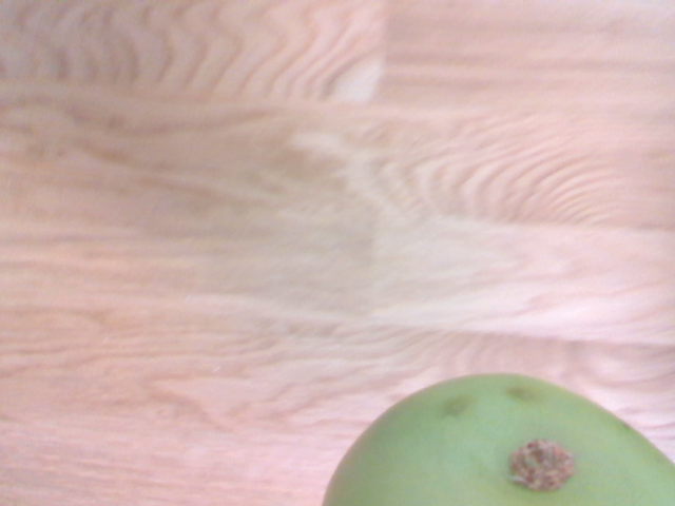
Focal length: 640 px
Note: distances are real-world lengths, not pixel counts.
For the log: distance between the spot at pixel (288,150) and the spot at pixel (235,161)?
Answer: 0.9 inches.
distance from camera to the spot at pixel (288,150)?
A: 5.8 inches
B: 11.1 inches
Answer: B
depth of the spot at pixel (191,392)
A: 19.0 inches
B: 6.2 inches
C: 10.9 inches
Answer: C
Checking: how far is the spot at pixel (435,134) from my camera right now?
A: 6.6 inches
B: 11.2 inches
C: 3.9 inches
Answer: B
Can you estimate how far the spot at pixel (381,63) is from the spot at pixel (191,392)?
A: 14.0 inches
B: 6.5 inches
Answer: B
